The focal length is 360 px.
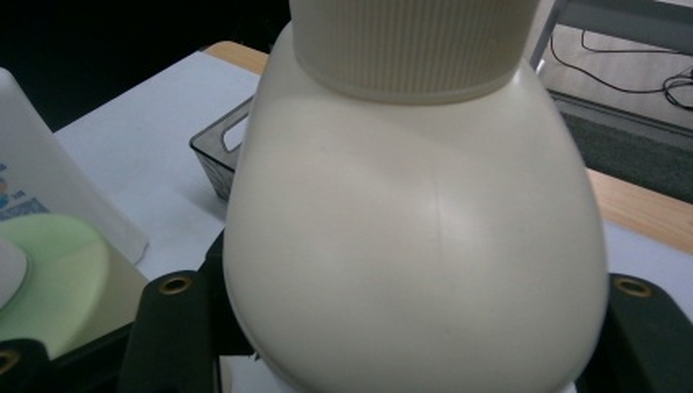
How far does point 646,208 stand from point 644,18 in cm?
134.9

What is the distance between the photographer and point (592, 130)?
1.378 meters

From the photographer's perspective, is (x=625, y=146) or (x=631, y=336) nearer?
(x=631, y=336)

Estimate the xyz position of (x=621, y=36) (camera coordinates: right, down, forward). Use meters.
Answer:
(1.062, -0.611, 1.357)

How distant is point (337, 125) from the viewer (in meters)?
0.069

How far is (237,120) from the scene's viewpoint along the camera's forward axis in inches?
14.67

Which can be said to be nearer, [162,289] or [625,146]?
[162,289]

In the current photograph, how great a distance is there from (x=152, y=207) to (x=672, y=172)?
160.2cm

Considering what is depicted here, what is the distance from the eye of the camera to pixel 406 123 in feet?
0.223

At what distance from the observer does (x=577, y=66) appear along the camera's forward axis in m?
1.648

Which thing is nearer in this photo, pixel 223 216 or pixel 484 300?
pixel 484 300

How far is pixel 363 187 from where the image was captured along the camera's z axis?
6.3 centimetres

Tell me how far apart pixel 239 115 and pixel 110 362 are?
1.061ft

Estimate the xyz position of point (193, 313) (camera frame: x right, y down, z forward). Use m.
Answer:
(-0.030, 0.024, 0.071)

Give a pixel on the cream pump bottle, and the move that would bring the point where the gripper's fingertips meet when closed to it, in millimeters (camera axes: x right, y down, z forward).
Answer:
(417, 238), offset (3, 0, -53)

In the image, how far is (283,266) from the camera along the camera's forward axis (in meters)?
0.061

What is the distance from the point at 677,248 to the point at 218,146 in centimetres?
47.9

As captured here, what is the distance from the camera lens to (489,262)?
0.059 metres
